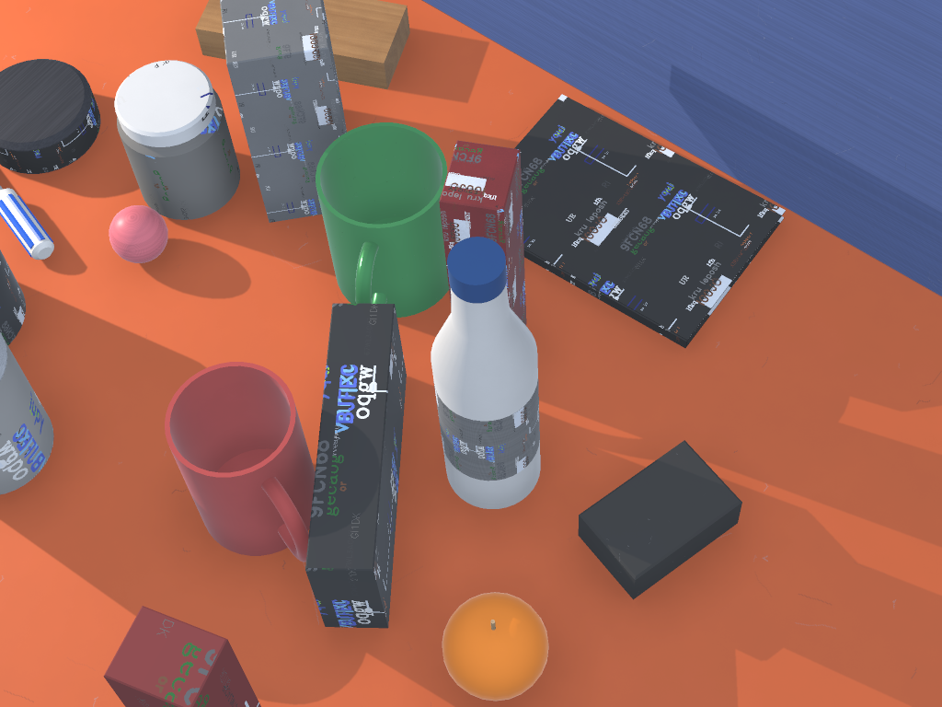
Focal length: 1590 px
Estimate depth: the box at (284, 96).
Answer:
approx. 100.8 cm
Looking at this photo, what's the depth of the bottle at (486, 383)?
Answer:
approx. 86.9 cm
Measure the bottle at (486, 383) to the box at (284, 96), straight line.
Answer:
approx. 26.0 cm
If I drew a straight line from the surface at (187, 89) to the mug at (238, 437), how long would it be?
Answer:
approx. 23.9 cm
